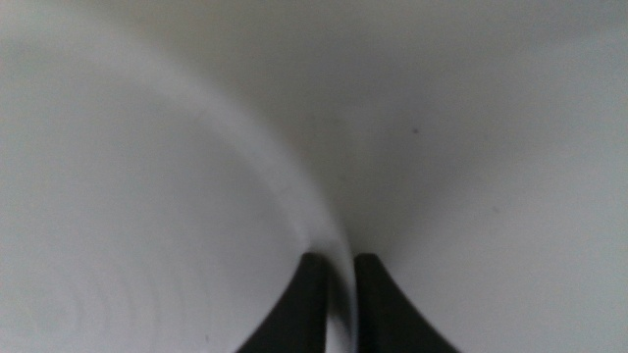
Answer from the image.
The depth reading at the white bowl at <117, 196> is 117 millimetres.
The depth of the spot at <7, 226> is 120 millimetres.
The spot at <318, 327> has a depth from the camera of 96 millimetres.
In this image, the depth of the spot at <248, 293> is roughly 127 millimetres.
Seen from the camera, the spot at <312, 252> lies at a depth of 122 millimetres.
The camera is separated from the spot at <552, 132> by 116 millimetres.
